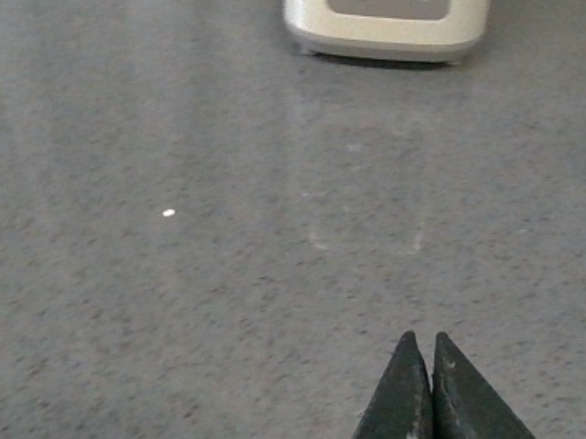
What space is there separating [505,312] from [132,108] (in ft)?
1.011

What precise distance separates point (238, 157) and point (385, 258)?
0.135 meters

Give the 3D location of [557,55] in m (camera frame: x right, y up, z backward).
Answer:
(0.241, 0.150, -0.580)

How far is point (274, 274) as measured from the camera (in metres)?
0.341

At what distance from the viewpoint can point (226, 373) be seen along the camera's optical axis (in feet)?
0.937

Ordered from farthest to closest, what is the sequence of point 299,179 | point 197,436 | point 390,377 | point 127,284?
point 299,179, point 127,284, point 197,436, point 390,377

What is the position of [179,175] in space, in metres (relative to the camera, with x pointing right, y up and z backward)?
(-0.070, 0.027, -0.420)

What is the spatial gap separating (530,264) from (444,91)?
8.25 inches

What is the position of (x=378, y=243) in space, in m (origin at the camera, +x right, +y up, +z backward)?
(0.048, -0.013, -0.361)

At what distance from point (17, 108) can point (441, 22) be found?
1.017 ft

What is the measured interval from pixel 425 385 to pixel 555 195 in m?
0.347

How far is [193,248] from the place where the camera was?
36.1 centimetres

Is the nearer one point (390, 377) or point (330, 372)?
point (390, 377)

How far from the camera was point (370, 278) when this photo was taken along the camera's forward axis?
0.337 meters

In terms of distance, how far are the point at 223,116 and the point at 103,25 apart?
0.203 meters

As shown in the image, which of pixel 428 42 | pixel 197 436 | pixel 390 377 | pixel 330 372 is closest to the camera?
pixel 390 377

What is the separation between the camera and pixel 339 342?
11.79 inches

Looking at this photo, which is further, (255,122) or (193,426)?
(255,122)

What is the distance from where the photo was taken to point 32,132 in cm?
46.2

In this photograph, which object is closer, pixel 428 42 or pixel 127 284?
pixel 127 284

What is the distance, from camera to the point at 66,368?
290 mm

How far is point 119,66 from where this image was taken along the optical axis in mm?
543

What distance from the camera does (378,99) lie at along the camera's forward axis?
19.67 inches
